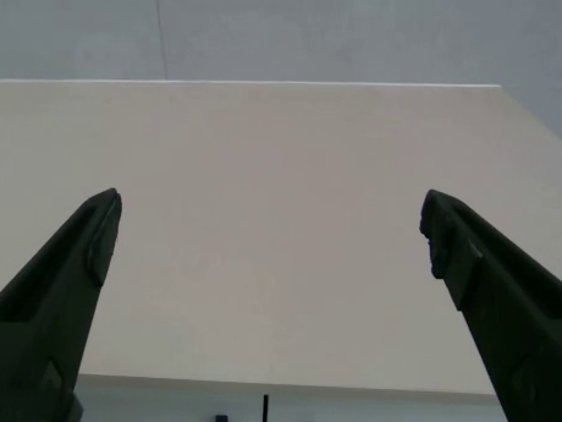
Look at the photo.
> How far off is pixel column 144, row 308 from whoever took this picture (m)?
0.346
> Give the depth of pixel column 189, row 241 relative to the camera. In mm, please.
409
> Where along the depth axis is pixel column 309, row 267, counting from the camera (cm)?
39.6
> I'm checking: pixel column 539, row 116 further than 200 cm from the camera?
nope
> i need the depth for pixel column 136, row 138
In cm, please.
55.0
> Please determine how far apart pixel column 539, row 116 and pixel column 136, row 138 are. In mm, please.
786
